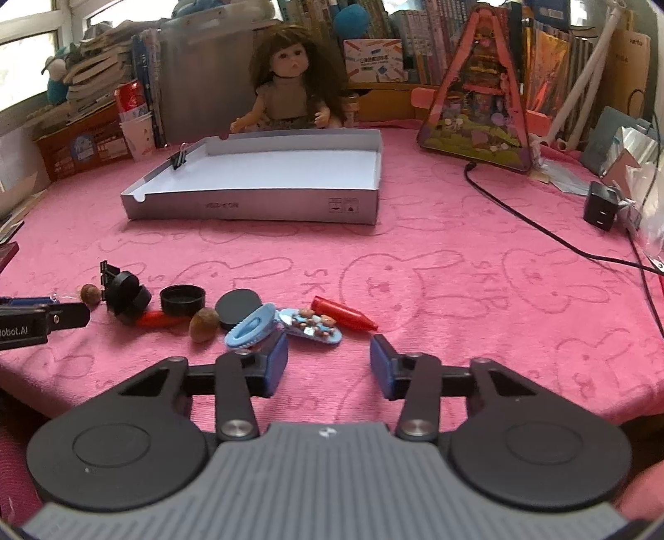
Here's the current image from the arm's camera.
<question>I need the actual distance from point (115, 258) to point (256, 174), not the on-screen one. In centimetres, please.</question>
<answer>21.5 cm</answer>
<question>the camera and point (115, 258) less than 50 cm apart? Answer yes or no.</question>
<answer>yes</answer>
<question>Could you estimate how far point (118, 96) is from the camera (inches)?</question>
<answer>18.1 in</answer>
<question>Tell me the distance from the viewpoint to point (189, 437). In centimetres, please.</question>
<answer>5.0 cm</answer>
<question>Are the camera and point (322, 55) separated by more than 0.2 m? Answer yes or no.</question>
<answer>yes</answer>
